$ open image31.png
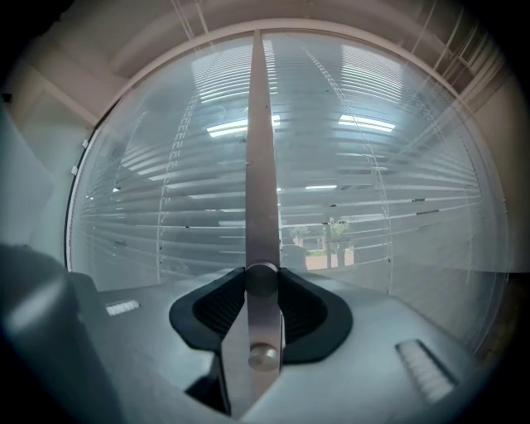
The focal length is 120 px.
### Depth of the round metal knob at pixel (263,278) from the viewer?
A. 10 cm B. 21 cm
A

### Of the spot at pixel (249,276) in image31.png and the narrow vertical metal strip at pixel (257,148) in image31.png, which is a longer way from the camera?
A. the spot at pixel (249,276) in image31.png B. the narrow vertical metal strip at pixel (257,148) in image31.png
B

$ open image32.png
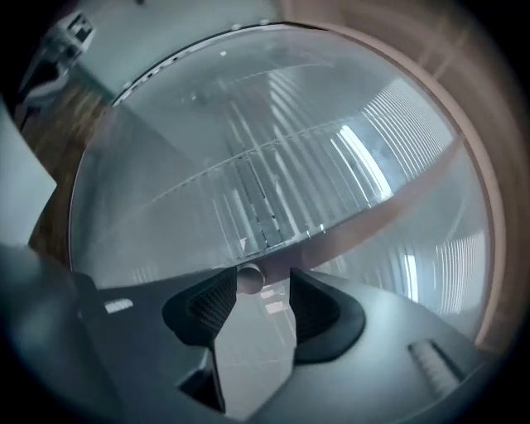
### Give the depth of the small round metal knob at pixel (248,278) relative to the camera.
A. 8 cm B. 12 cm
B

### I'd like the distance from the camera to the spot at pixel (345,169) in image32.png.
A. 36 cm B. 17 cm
B

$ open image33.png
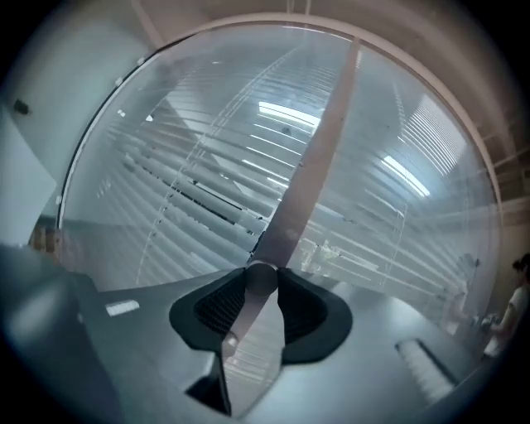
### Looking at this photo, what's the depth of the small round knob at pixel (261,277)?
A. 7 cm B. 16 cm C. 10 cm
C

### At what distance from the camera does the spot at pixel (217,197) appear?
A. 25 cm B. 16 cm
B

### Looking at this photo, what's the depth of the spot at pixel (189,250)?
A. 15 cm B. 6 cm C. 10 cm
A

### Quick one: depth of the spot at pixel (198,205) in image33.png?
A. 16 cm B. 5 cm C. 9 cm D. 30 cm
A

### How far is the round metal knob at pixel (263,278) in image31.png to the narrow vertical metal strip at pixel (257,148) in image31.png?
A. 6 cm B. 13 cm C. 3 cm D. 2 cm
B

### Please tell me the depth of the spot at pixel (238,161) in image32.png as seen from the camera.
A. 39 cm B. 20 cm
B

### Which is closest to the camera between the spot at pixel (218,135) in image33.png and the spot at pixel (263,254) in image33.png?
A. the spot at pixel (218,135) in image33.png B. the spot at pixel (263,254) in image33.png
B

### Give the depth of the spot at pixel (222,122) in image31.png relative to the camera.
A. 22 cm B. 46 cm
A

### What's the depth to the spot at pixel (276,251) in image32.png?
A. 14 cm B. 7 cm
A

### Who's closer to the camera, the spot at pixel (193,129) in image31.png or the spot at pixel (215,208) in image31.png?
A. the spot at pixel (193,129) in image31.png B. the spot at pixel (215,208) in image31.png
B

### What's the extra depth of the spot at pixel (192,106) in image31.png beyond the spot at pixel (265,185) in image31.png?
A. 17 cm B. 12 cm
B

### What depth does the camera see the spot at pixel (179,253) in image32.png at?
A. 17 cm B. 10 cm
A

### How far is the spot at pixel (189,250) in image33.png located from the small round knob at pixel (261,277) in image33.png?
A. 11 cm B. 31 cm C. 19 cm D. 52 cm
A

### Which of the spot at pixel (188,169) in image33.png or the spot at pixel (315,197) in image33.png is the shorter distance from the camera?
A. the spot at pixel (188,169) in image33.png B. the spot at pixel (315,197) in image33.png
B

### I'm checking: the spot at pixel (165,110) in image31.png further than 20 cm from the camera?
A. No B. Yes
B

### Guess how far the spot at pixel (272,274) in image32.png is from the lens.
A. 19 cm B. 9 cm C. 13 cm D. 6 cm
C

